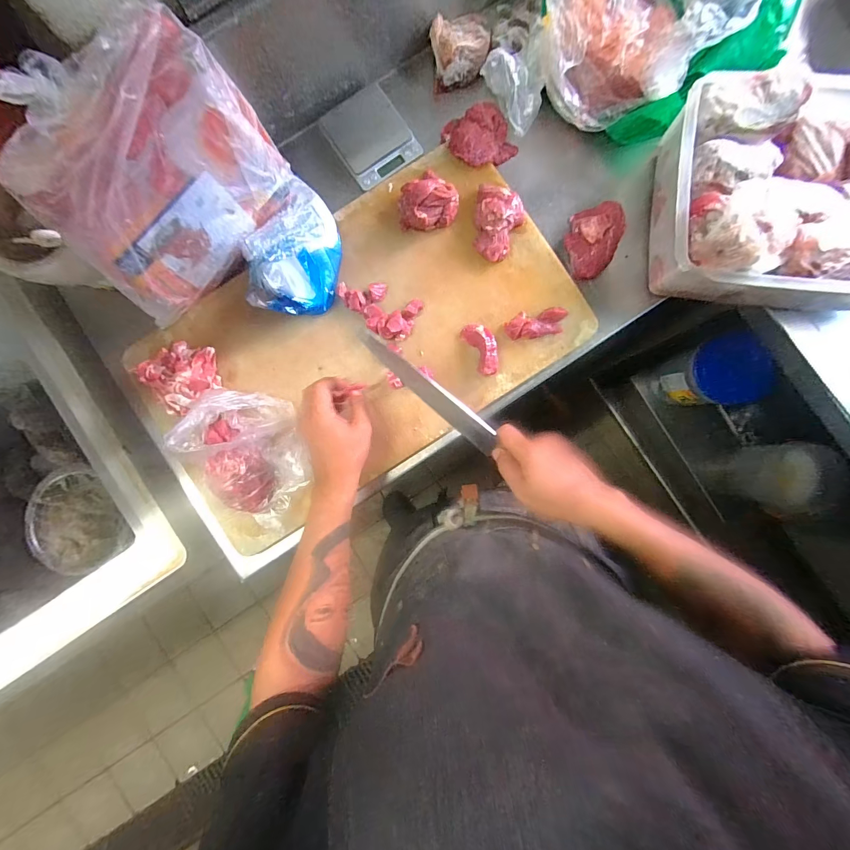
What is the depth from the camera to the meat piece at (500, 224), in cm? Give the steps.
Edge pixels: (499, 186), (499, 262)
Physical size across the line of sight: about 10.4 cm
Apparent size = 262 - 186 = 76 px
Focal length: about 360 px
Depth = focal length * physical size / apparent size = 360 * 10.4 / 76 = 49.3 cm
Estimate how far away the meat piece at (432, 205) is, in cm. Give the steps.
Edge pixels: (398, 201), (459, 201)
Physical size across the line of sight: about 8.4 cm
Apparent size = 459 - 398 = 61 px
Depth = focal length * physical size / apparent size = 360 * 8.4 / 61 = 49.6 cm
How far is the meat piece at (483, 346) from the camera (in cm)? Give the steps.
Edge pixels: (470, 324), (496, 373)
Physical size across the line of sight: about 7.7 cm
Apparent size = sqrt((496 - 470)^2 + (373 - 324)^2) = 55 px
Depth = focal length * physical size / apparent size = 360 * 7.7 / 55 = 50.4 cm
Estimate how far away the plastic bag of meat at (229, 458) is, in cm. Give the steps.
Edge pixels: (197, 400), (301, 489)
Physical size across the line of sight: about 16.8 cm
Apparent size = sqrt((301 - 197)^2 + (489 - 400)^2) = 137 px
Depth = focal length * physical size / apparent size = 360 * 16.8 / 137 = 44.1 cm
